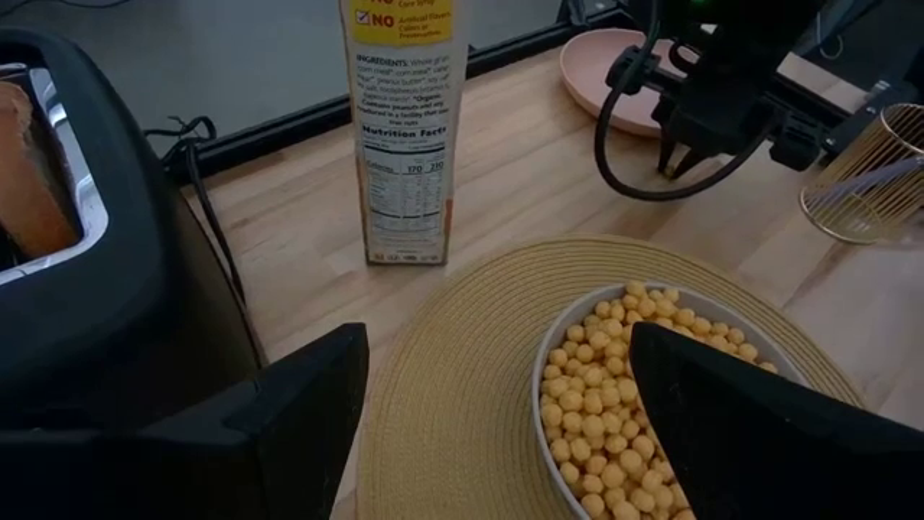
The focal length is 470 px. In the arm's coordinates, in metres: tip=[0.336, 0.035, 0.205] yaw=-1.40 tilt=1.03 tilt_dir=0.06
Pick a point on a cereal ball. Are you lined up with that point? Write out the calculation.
Cereal ball: at (550, 412)
Spot straight below the gripper: (422, 519)
Gap right in the image ~ 0.060 m
Gap up in the image ~ 0.040 m
Image right, in the arm's axes = (cos(yaw), sin(yaw)) = (cos(-1.40), sin(-1.40)) = (0.170, -0.985)
Image up, in the arm's axes = (-sin(yaw), cos(yaw)) = (0.985, 0.170)
Move = gap right * image right + gap up * image up = 0.060 * (0.170, -0.985) + 0.040 * (0.985, 0.170) = (0.050, -0.052) m
Target = tip + move = (0.336, 0.035) + (0.050, -0.052) = (0.386, -0.017) m
Length of the move = sqrt(0.050**2 + (-0.052)**2) = 0.072 m
Lined up (within 0.02 m)? 0.072 >= 0.02, so no
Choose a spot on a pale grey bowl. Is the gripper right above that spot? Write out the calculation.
Pale grey bowl: at (708, 308)
Spot straight below the gripper: (422, 519)
Gap right in the image ~ 0.173 m
Gap up in the image ~ 0.112 m
Image right, in the arm's axes = (cos(yaw), sin(yaw)) = (cos(-1.40), sin(-1.40)) = (0.170, -0.985)
Image up, in the arm's axes = (-sin(yaw), cos(yaw)) = (0.985, 0.170)
Move = gap right * image right + gap up * image up = 0.173 * (0.170, -0.985) + 0.112 * (0.985, 0.170) = (0.140, -0.151) m
Target = tip + move = (0.336, 0.035) + (0.140, -0.151) = (0.476, -0.116) m
Length of the move = sqrt(0.140**2 + (-0.151)**2) = 0.206 m
Lined up (within 0.02 m)? 0.206 >= 0.02, so no
